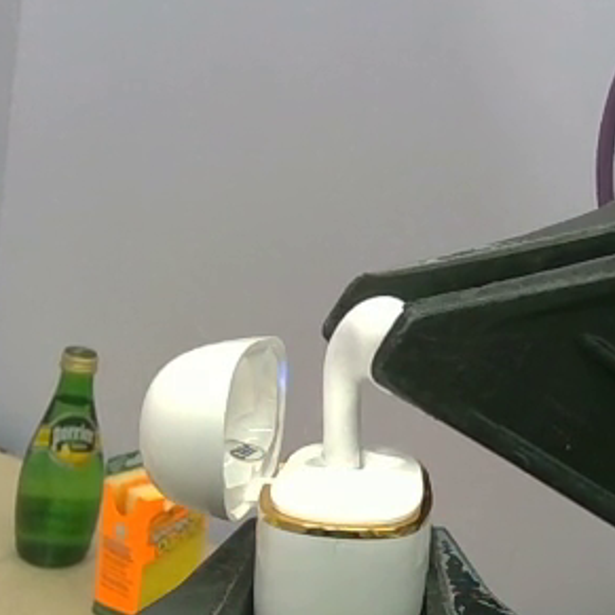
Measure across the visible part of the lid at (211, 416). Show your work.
True size ≈ 2.6 cm
Opposite edges: (204, 512), (218, 344)
Size in pixels = sqrt((218 - 204)^2 + (512 - 344)^2) = 169 px
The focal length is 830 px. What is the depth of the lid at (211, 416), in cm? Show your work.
Distance from the camera = focal length * true size / size in pixels = 830 * 2.6 / 169 = 12.8 cm
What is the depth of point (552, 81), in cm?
64.9
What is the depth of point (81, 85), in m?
0.79
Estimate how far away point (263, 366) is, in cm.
13.6
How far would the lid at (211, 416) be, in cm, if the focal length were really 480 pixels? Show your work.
Distance from the camera = focal length * true size / size in pixels = 480 * 2.6 / 169 = 7.4 cm
